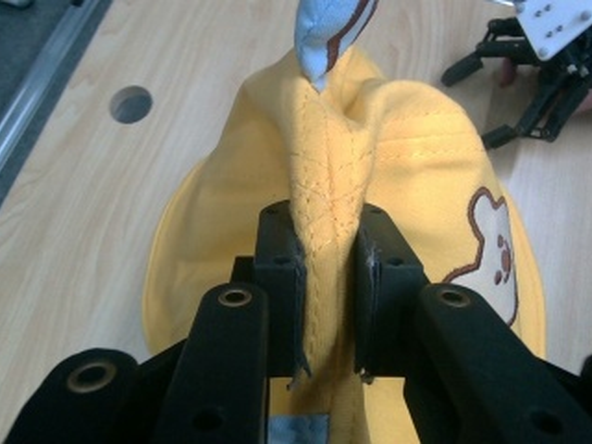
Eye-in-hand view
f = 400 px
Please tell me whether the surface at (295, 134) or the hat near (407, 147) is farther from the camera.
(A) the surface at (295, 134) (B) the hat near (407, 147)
(B) the hat near (407, 147)
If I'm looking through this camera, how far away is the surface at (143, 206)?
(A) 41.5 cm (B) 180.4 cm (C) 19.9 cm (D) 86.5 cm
(A) 41.5 cm
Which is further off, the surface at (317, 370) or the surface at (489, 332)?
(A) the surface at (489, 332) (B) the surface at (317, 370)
(B) the surface at (317, 370)
